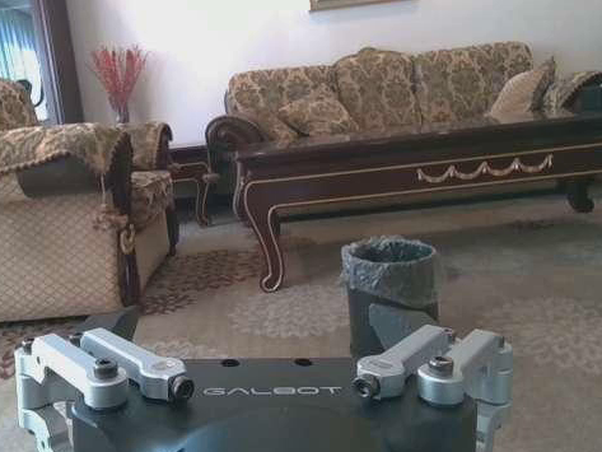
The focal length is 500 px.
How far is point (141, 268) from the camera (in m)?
1.876
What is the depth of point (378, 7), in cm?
359.2
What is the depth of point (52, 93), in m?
3.424
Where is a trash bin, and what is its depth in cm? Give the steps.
Position in the image: (390, 270)
Edge pixels: (348, 299), (435, 288)
Size in pixels = √((435 − 348)² + (299 − 288)²) = 88 px
Physical size ≈ 19.8 cm
Distance from the camera = focal length × physical size / size in pixels = 500 × 19.8 / 88 = 112.5 cm
